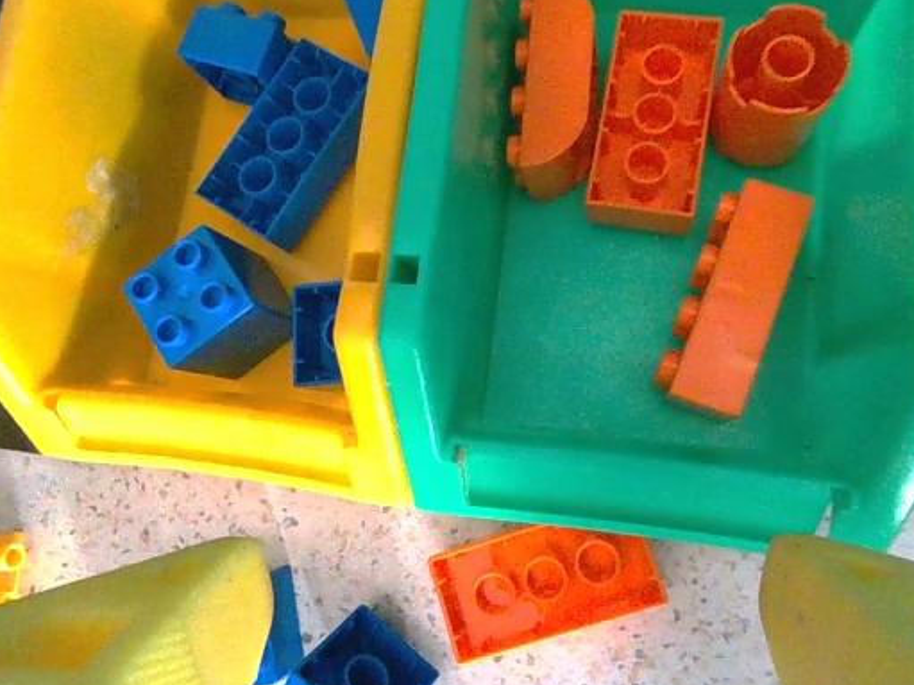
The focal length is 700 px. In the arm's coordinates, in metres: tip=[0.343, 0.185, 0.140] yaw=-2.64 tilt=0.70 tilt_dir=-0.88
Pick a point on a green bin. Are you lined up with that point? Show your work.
Green bin: pixel (644, 494)
Going straight down, the gripper lands at: (571, 525)
Offset right in the image ≈ 0.019 m
Offset up in the image ≈ 0.008 m
Image right, in the arm's axes = (cos(yaw), sin(yaw)) = (cos(-2.64), sin(-2.64)) = (-0.877, -0.481)
Image up, in the arm's axes = (-sin(yaw), cos(yaw)) = (0.481, -0.877)
Move = offset right × image right + offset up × image up = 0.019 × (-0.877, -0.481) + 0.008 × (0.481, -0.877) = (-0.013, -0.016) m
New position = tip + move = (0.343, 0.185) + (-0.013, -0.016) = (0.330, 0.169) m
Distance to move = √((-0.013)² + (-0.016)²) = 0.021 m
Lined up (within 0.02 m)? 0.021 ≥ 0.02, so no
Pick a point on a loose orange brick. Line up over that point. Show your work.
Loose orange brick: pixel (546, 587)
Going straight down, the gripper lands at: (571, 525)
Offset right in the image ≈ -0.011 m
Offset up in the image ≈ -0.019 m
Image right, in the arm's axes = (cos(yaw), sin(yaw)) = (cos(-2.64), sin(-2.64)) = (-0.877, -0.481)
Image up, in the arm's axes = (-sin(yaw), cos(yaw)) = (0.481, -0.877)
Move = offset right × image right + offset up × image up = -0.011 × (-0.877, -0.481) + (-0.019) × (0.481, -0.877) = (0.001, 0.022) m
New position = tip + move = (0.343, 0.185) + (0.001, 0.022) = (0.344, 0.207) m
Distance to move = √(0.001² + 0.022²) = 0.022 m
Lined up before the move (within 0.02 m)? 0.022 ≥ 0.02, so no
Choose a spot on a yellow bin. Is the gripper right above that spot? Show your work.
Yellow bin: pixel (126, 2)
Going straight down, the gripper lands at: (571, 525)
Offset right in the image ≈ -0.134 m
Offset up in the image ≈ 0.160 m
Image right, in the arm's axes = (cos(yaw), sin(yaw)) = (cos(-2.64), sin(-2.64)) = (-0.877, -0.481)
Image up, in the arm's axes = (-sin(yaw), cos(yaw)) = (0.481, -0.877)
Move = offset right × image right + offset up × image up = -0.134 × (-0.877, -0.481) + 0.160 × (0.481, -0.877) = (0.194, -0.076) m
New position = tip + move = (0.343, 0.185) + (0.194, -0.076) = (0.537, 0.109) m
Distance to move = √(0.194² + (-0.076)²) = 0.208 m
Lined up (within 0.02 m)? 0.208 ≥ 0.02, so no
